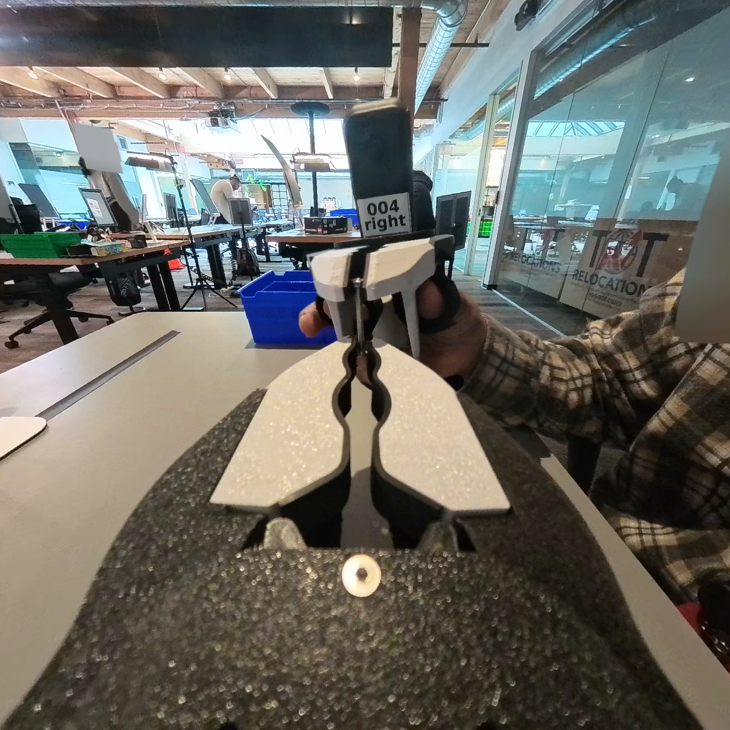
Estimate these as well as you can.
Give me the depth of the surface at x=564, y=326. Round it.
277 cm
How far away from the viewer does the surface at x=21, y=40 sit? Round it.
337 cm
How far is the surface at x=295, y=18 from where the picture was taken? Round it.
311 cm
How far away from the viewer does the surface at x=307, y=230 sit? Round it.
184 cm
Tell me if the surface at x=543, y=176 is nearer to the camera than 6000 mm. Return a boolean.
true
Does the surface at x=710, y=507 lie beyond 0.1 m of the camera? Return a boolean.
true
